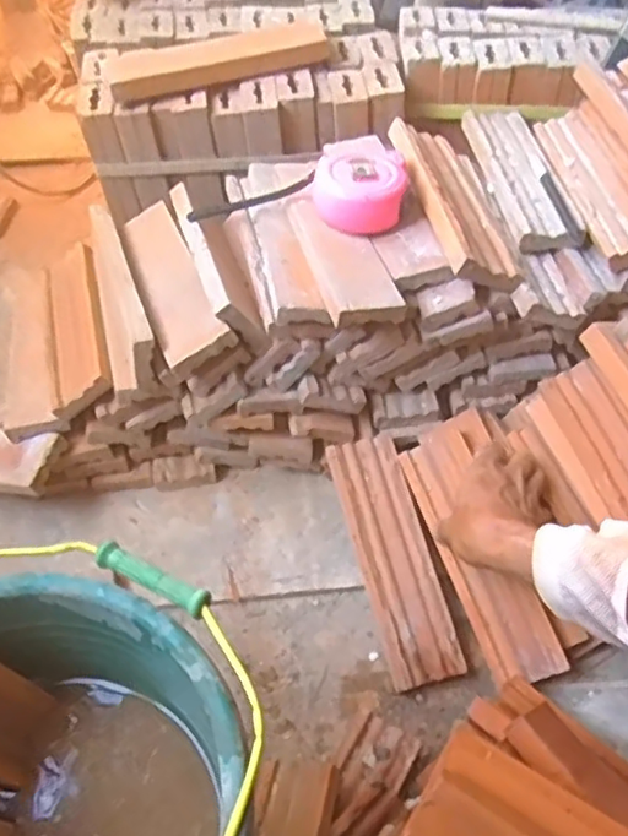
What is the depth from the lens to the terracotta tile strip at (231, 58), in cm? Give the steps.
Edge pixels: (106, 82), (329, 42)
Actual span across the line of sight ≈ 24.0 cm
Apparent span = sqrt((329 - 106)^2 + (82 - 42)^2) = 227 px
Focal length ≈ 740 px
Distance = focal length * actual span / apparent span = 740 * 24.0 / 227 = 78.2 cm
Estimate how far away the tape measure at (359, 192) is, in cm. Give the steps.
Edge pixels: (370, 137), (370, 236)
Actual span across the line of sight ≈ 9.0 cm
Apparent span = 236 - 137 = 99 px
Distance = focal length * actual span / apparent span = 740 * 9.0 / 99 = 67.3 cm
